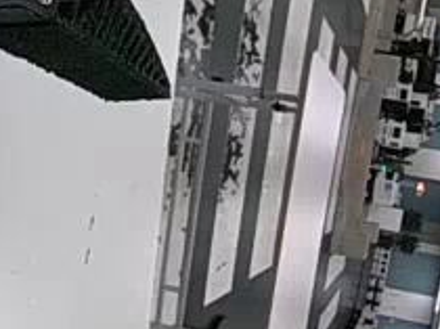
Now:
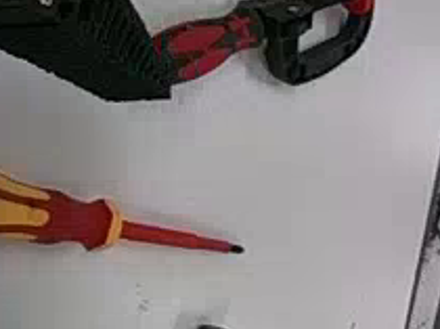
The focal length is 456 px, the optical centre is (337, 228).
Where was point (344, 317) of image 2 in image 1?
[79, 209]
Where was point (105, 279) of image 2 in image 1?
out of view
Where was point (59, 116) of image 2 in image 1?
out of view
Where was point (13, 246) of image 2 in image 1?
out of view
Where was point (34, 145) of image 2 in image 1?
out of view
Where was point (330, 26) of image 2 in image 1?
out of view
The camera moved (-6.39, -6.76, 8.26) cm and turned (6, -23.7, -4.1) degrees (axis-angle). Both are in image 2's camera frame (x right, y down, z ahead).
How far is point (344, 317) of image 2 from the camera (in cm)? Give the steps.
Match in image 1: (79, 209)
Lens distortion: small
Corrected for the turn = (79, 209) rotated by (-6, 23.7, 4.1) degrees = (291, 247)
Shift in y = 247 − 317 = -70 px
Pixels from centre = 247 − 228 = 19 px
Depth = (focal length × move down − pixels from centre × move ahead) / shift = (456 × (-6.76) − 19 × 8.26) / (-70) = (-3082.56 − 156.94) / (-70) = -3239.5 / (-70) = 46.3 cm
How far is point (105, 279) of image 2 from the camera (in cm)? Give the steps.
Match in image 1: out of view, so can't triangulate
Depth ≈ 24.0 cm
